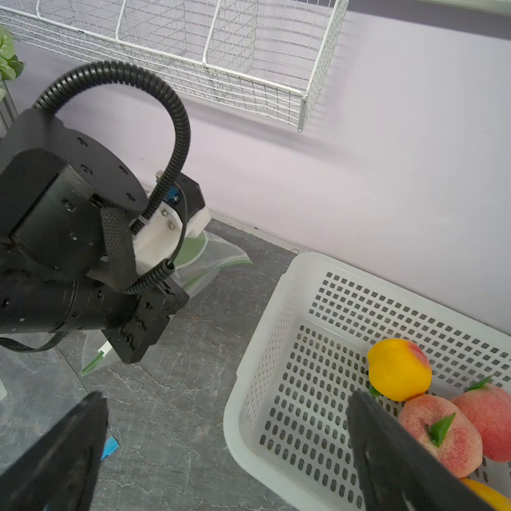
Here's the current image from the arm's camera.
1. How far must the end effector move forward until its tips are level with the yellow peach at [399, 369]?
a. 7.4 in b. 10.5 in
a
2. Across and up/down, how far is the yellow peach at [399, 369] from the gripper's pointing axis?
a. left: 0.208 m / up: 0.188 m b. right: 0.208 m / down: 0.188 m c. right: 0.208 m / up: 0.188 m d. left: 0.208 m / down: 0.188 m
b
